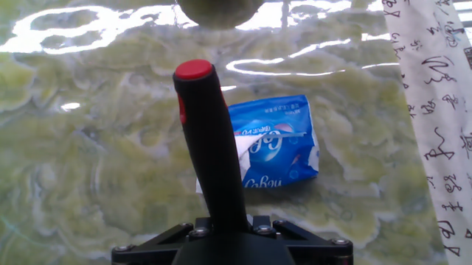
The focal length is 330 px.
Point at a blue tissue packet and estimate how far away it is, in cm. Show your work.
Location: (276, 117)
Edge pixels: (267, 98), (284, 184)
Apparent size = sqrt((284 - 267)^2 + (184 - 98)^2) = 88 px
Real size ≈ 10.6 cm
Depth = focal length * real size / apparent size = 330 * 10.6 / 88 = 39.8 cm
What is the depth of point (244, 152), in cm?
37.2
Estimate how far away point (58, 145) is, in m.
0.45
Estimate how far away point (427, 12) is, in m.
0.44
